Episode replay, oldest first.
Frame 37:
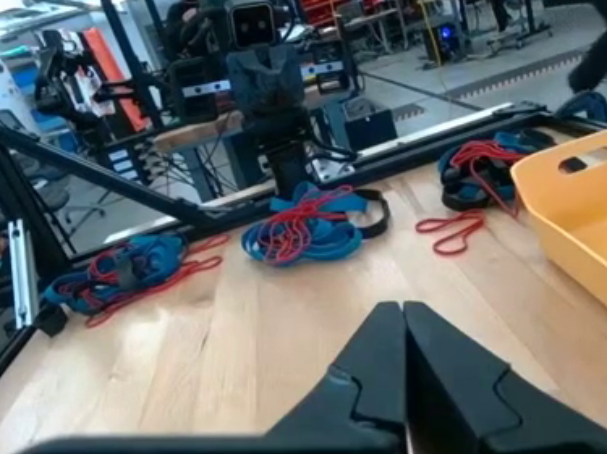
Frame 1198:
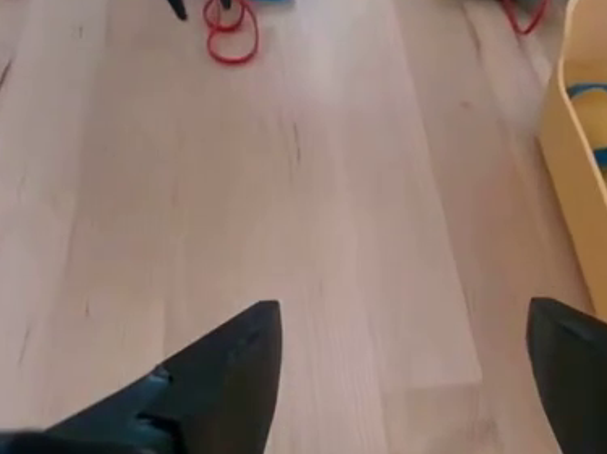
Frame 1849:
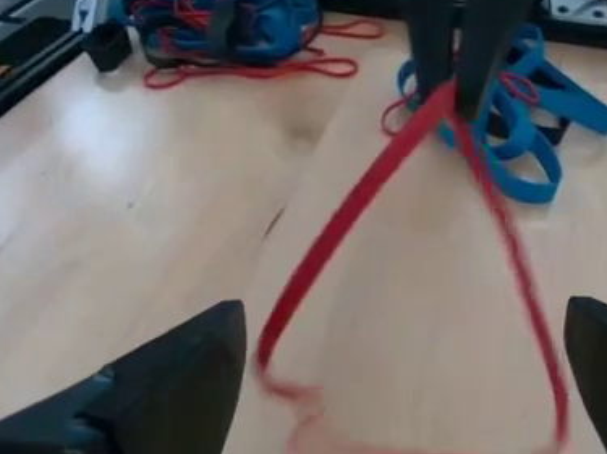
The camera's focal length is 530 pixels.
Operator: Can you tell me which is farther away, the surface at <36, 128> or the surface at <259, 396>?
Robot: The surface at <36, 128>
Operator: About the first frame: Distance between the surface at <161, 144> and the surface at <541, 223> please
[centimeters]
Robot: About 173.2 cm
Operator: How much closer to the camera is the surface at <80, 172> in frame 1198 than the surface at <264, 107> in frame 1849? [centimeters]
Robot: 11.5 cm
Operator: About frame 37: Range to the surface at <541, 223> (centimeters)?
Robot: About 38.0 cm
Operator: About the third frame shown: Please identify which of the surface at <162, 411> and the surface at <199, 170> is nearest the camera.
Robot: The surface at <162, 411>
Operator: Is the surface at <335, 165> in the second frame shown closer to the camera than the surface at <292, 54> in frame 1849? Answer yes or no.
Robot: Yes
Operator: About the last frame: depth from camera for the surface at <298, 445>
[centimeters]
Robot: About 21.7 cm
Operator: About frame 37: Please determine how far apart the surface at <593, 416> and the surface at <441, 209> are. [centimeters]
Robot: About 33.8 cm
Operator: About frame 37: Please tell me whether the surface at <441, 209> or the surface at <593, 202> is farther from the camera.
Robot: The surface at <441, 209>
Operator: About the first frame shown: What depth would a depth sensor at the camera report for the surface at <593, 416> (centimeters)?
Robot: About 26.6 cm
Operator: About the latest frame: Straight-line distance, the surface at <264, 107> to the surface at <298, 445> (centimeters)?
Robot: About 25.6 cm
